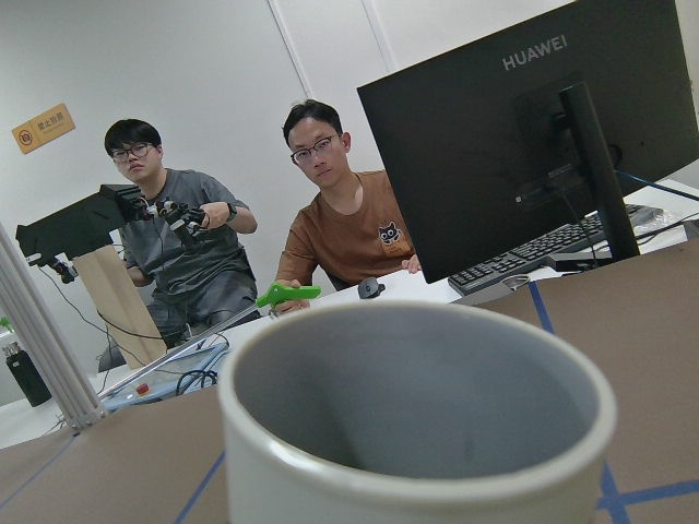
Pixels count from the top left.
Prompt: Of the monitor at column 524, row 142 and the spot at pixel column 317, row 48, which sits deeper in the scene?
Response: spot at pixel column 317, row 48

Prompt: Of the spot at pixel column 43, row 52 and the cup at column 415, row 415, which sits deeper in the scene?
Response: spot at pixel column 43, row 52

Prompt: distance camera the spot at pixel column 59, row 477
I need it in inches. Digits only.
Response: 29.5

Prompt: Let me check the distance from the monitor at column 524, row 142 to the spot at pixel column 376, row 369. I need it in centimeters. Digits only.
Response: 69.9

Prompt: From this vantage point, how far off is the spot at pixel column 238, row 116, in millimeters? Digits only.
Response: 2649

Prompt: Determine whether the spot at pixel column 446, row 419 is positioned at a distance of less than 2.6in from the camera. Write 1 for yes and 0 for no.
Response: 0

